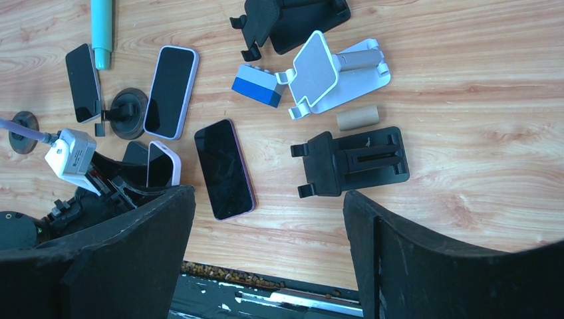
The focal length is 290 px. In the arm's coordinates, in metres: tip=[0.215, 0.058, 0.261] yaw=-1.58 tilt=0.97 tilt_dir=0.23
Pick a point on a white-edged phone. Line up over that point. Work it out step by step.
White-edged phone: pixel (163, 163)
Spot straight below the gripper: (326, 182)
Offset right in the image ≈ -0.240 m
Offset up in the image ≈ 0.026 m
Image right, in the arm's axes = (cos(yaw), sin(yaw)) = (cos(-1.58), sin(-1.58)) = (-0.009, -1.000)
Image up, in the arm's axes = (-sin(yaw), cos(yaw)) = (1.000, -0.009)
Move = offset right · image right + offset up · image up = -0.240 · (-0.009, -1.000) + 0.026 · (1.000, -0.009) = (0.028, 0.240) m
Target = tip + move = (0.215, 0.058) + (0.028, 0.240) = (0.243, 0.298) m
Length of the move = √(0.028² + 0.240²) = 0.242 m
Lined up before moving (within 0.02 m)? 0.242 ≥ 0.02, so no
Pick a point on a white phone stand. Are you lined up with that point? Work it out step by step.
White phone stand: pixel (330, 79)
Spot straight below the gripper: (326, 182)
Offset right in the image ≈ 0.007 m
Offset up in the image ≈ 0.109 m
Image right, in the arm's axes = (cos(yaw), sin(yaw)) = (cos(-1.58), sin(-1.58)) = (-0.009, -1.000)
Image up, in the arm's axes = (-sin(yaw), cos(yaw)) = (1.000, -0.009)
Move = offset right · image right + offset up · image up = 0.007 · (-0.009, -1.000) + 0.109 · (1.000, -0.009) = (0.109, -0.008) m
Target = tip + move = (0.215, 0.058) + (0.109, -0.008) = (0.324, 0.050) m
Length of the move = √(0.109² + (-0.008)²) = 0.109 m
Lined up (within 0.02 m)? 0.109 ≥ 0.02, so no
